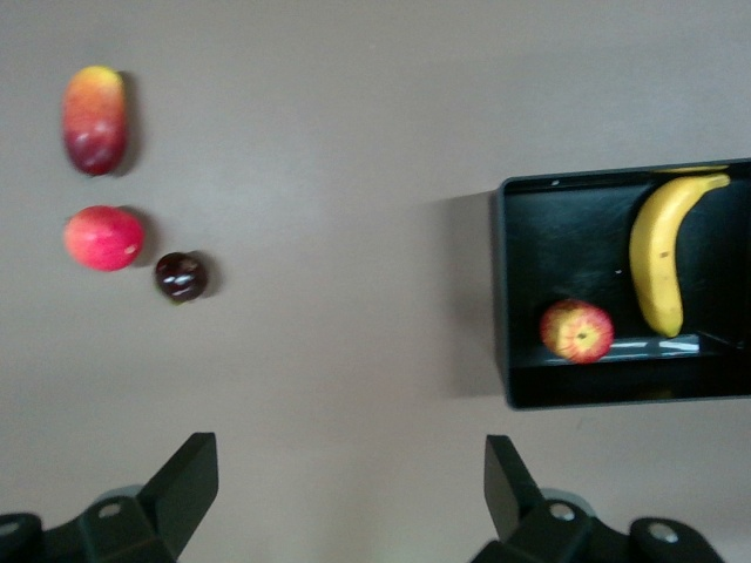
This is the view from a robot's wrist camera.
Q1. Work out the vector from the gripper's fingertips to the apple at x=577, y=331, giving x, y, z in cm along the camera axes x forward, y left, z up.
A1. (33.2, -22.8, 1.3)

